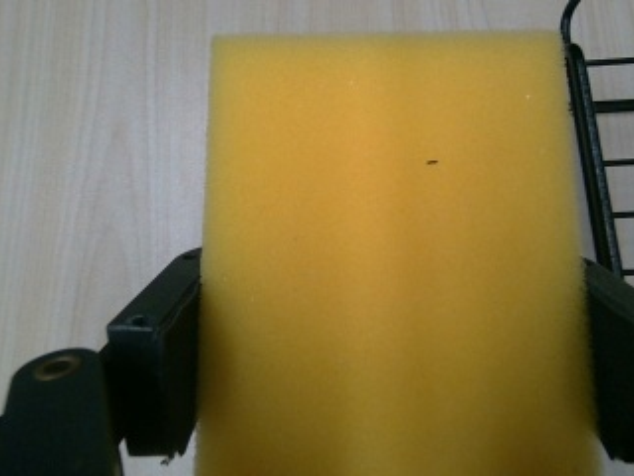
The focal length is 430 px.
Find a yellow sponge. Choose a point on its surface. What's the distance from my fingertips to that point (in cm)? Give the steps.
Where the fingertips would meet: at (370, 262), depth ≈ 11.2 cm
Yellow sponge: at (393, 340), depth ≈ 7.6 cm
Ahead = object depth − fingertip depth = 7.6 − 11.2 = -3.6 cm
Right of the fingertips ≈ 0.1 cm
Down from the fingertips ≈ 1.2 cm
Straight-line distance = √(ahead² + right² + down²) = √((-3.6)² + 0.1² + 1.2²) = 3.8 cm
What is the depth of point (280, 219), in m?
0.08
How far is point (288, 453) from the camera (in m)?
0.07
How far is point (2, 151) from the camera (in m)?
0.18
